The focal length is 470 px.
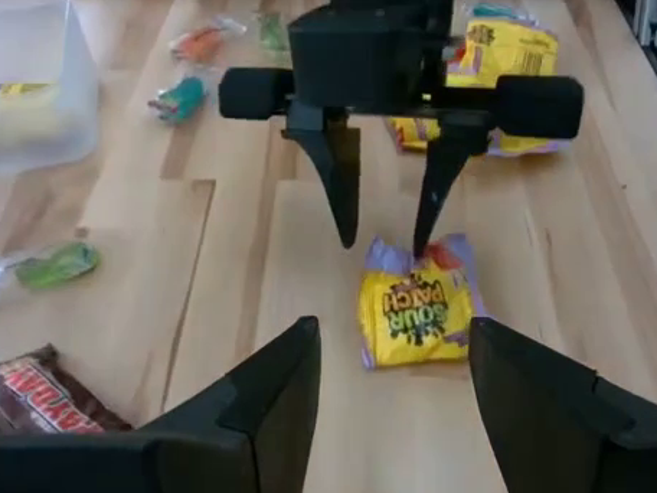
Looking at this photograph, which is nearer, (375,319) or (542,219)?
(375,319)

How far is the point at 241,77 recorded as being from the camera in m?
0.255

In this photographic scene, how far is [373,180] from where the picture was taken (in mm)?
336

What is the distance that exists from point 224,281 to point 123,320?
0.062 m

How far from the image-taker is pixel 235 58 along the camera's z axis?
42.3 cm

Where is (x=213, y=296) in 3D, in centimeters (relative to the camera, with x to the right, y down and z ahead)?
(-6.9, 3.0, 28.8)

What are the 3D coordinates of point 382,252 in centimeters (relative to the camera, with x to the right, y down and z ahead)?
(3.2, 0.4, 27.5)

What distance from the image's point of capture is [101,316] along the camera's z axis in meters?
0.284

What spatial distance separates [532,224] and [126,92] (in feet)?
1.117

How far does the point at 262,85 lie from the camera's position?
0.819 ft

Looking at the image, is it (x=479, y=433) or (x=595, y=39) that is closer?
(x=479, y=433)

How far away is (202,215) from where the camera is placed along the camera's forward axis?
12.74 inches

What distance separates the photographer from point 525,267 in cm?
28.9

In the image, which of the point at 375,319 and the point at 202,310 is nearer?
the point at 375,319

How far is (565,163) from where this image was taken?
0.337 meters

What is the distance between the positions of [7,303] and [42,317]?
26 mm

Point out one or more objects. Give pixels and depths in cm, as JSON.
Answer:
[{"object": "green sweet", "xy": [33, 265], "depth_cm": 29.7}, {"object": "bar", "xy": [26, 395], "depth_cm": 23.3}]

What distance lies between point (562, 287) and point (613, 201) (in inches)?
3.44
